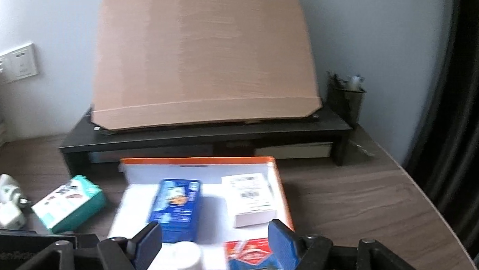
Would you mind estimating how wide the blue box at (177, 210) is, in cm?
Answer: about 6.0 cm
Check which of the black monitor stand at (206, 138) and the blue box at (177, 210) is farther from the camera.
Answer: the black monitor stand
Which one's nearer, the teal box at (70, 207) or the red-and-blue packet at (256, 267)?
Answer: the red-and-blue packet
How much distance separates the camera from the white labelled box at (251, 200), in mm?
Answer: about 329 mm
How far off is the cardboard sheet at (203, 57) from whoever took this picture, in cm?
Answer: about 40.1 cm
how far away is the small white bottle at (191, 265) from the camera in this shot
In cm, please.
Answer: about 21.9 cm
